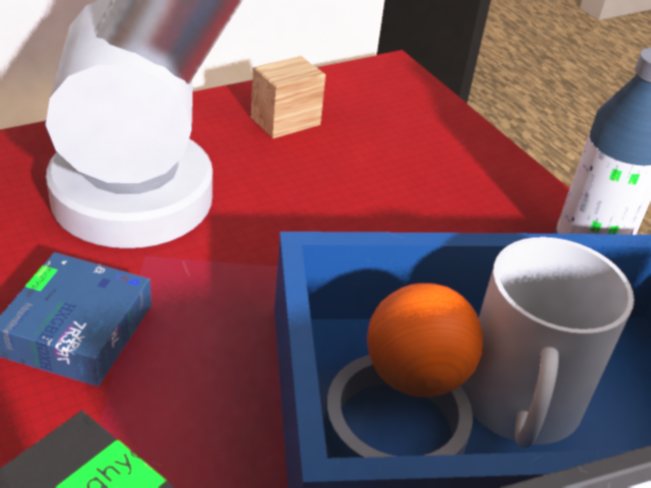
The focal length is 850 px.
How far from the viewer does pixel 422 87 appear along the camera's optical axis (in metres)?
0.909

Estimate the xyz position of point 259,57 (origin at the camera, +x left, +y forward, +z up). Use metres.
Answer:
(0.074, 0.958, 0.209)

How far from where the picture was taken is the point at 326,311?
2.046ft

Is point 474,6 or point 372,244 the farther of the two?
point 474,6

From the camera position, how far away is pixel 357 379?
568mm

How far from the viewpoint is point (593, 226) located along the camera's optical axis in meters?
0.676

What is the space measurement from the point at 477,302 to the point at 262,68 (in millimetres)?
312

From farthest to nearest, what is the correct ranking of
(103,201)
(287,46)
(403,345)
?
(287,46) → (103,201) → (403,345)

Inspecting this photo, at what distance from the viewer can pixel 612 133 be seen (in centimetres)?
62.9

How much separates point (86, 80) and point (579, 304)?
36.6 cm

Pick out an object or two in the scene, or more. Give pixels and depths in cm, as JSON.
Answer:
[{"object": "box", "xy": [74, 318], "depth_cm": 57.1}, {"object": "block", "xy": [287, 96], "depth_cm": 78.6}, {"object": "mug", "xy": [534, 344], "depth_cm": 50.5}]

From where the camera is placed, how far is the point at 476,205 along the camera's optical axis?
758 millimetres

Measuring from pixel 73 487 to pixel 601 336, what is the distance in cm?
34.5

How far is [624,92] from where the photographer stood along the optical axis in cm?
62.7

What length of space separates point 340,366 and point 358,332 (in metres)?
0.036

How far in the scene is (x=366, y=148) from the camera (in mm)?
811

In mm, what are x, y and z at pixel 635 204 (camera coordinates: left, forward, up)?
(-239, 658, 30)

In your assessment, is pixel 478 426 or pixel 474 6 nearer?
pixel 478 426
